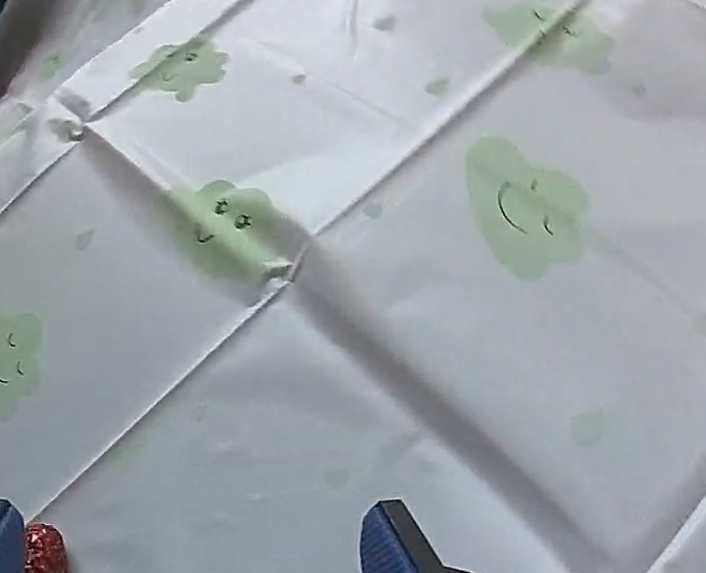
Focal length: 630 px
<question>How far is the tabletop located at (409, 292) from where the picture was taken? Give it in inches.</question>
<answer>About 9.0 inches</answer>
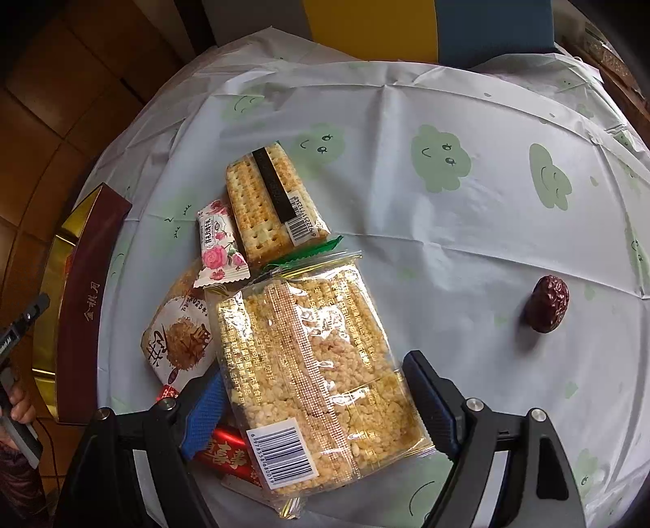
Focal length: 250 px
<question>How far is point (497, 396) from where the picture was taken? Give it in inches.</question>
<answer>About 3.8 inches</answer>
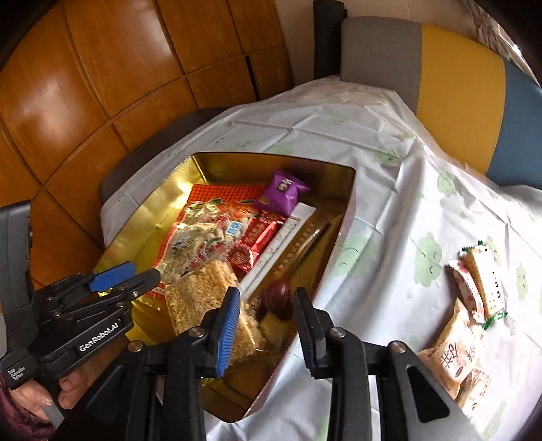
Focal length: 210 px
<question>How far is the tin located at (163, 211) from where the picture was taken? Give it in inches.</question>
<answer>About 12.6 inches</answer>
